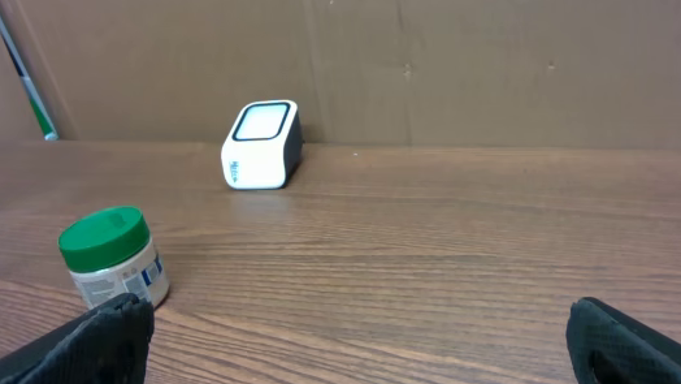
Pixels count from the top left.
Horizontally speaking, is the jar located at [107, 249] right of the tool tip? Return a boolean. false
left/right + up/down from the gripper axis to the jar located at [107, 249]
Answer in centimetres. 21.2 left, 13.3 down
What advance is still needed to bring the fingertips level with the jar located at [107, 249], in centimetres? 20.5
